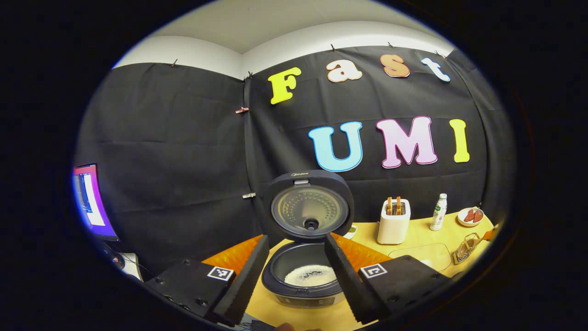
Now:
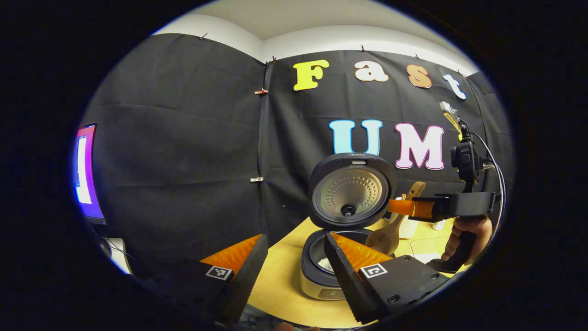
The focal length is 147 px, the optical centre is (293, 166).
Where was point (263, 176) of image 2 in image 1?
[255, 191]
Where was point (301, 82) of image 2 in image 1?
[277, 95]
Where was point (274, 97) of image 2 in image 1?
[255, 113]
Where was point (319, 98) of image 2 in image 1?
[296, 108]
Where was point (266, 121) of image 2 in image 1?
[250, 138]
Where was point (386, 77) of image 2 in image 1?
[359, 74]
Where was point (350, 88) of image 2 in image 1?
[325, 93]
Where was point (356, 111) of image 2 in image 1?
[333, 116]
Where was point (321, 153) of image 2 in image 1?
[305, 164]
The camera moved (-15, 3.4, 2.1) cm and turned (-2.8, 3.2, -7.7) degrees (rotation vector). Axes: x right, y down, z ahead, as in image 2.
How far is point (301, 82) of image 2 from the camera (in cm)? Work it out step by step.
Same point in image 1: (277, 95)
Lens distortion: too large to triangulate
Depth by eye ≈ 91.7 cm
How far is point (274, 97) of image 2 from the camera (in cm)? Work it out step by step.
Same point in image 1: (255, 113)
Lens distortion: too large to triangulate
Depth by eye ≈ 100.3 cm
